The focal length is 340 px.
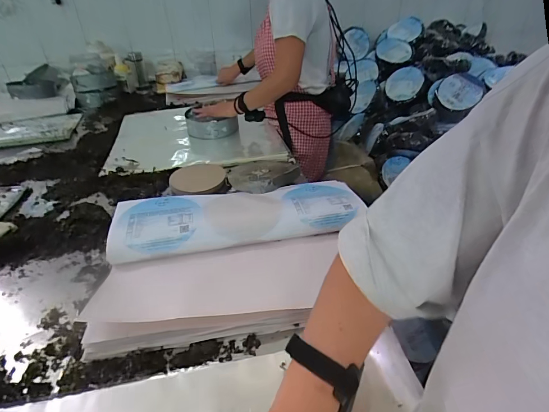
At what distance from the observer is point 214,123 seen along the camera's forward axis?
112.2 centimetres

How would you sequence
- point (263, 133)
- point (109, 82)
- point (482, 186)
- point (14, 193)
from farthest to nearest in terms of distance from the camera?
point (109, 82) > point (263, 133) > point (14, 193) > point (482, 186)

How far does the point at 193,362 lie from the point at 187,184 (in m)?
0.579

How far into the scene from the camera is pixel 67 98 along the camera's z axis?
57.76 inches

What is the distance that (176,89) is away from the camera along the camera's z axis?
1.620 metres

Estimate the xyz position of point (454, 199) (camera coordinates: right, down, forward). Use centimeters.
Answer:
(14.3, -0.5, 26.9)

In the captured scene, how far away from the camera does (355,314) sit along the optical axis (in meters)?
0.341

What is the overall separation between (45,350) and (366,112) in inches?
52.58

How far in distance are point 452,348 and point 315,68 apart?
90.5 cm

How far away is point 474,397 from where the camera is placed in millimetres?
251

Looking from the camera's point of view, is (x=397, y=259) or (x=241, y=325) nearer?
(x=397, y=259)

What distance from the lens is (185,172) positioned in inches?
37.34

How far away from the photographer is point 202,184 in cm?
97.3

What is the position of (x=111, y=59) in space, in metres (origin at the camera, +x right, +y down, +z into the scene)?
(-0.766, -0.689, 1.589)

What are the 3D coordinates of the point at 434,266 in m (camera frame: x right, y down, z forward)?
(0.136, 0.051, 0.288)

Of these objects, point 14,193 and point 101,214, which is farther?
point 14,193

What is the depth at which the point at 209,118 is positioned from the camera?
1120mm

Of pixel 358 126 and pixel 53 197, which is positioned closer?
pixel 53 197

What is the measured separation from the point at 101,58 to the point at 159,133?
65.1cm

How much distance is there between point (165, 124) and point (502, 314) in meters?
1.202

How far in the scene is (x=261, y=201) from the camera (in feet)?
2.396

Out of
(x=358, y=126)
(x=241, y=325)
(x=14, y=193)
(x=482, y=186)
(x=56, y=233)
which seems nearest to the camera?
(x=482, y=186)

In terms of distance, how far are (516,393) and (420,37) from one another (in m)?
1.714
